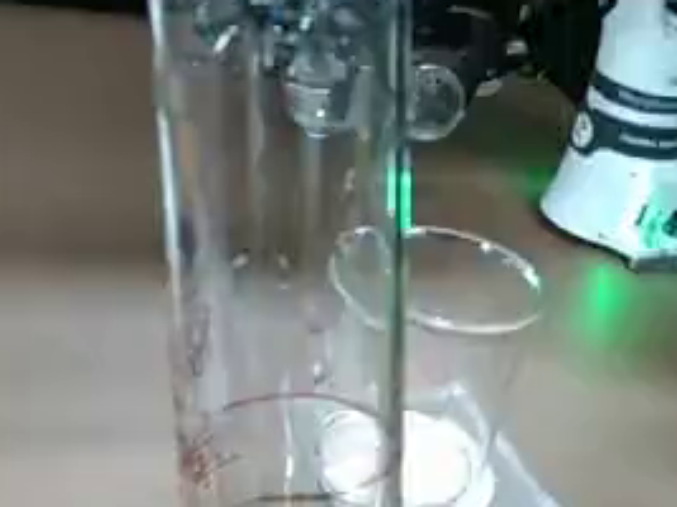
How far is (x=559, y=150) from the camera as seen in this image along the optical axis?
1.355 meters

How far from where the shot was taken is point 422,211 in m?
1.106

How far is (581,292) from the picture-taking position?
0.998 meters

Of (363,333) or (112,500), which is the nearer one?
(363,333)

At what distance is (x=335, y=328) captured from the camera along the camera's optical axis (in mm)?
124

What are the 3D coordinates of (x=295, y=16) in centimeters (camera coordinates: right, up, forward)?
(-0.5, 2.7, 11.1)

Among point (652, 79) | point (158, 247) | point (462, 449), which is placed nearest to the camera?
point (462, 449)

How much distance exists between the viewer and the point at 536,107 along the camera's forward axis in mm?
1497

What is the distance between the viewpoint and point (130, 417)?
0.717 meters

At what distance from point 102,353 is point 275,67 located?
693 mm

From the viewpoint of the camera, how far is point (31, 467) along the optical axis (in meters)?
0.654

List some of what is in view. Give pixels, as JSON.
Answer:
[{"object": "long clear glass graduated cylinder", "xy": [282, 404]}]

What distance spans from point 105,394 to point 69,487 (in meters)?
0.104

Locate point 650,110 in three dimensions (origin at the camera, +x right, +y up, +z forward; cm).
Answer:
(33.0, 15.2, 103.5)

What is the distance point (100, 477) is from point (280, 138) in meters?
0.585

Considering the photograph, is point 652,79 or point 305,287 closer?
point 305,287

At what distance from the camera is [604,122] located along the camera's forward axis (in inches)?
41.73

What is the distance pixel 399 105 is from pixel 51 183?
94.5 centimetres
